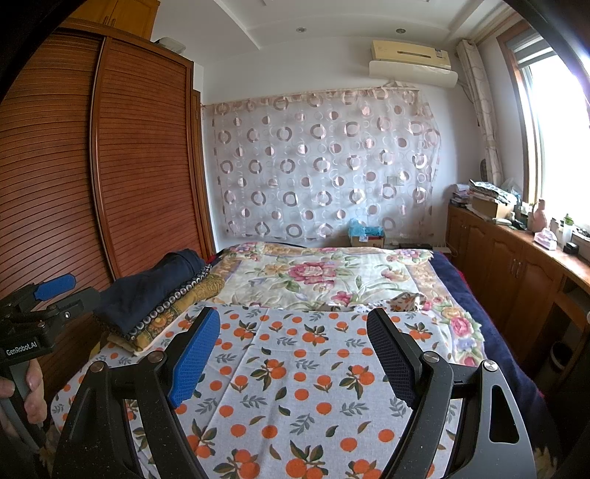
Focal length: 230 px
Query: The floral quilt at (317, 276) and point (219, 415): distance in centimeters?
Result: My estimate is 95.4cm.
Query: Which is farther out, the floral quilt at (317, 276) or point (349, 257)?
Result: The more distant is point (349, 257).
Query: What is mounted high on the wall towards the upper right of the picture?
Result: It is an air conditioner.
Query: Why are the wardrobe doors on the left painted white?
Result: They aren't white; the wardrobe doors are reddish brown.
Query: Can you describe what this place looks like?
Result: This is a bedroom with a large bed covered in patterned fabrics, and a tall brown wardrobe with slatted doors on the left. A patterned curtain hangs on the far wall, and a long wooden cabinet with assorted items on top runs beneath a bright window on the right. Black gripper jaws are visible in the foreground.
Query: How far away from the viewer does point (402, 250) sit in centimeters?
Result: Somewhere near 134.4cm.
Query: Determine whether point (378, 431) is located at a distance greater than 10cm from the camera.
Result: Yes
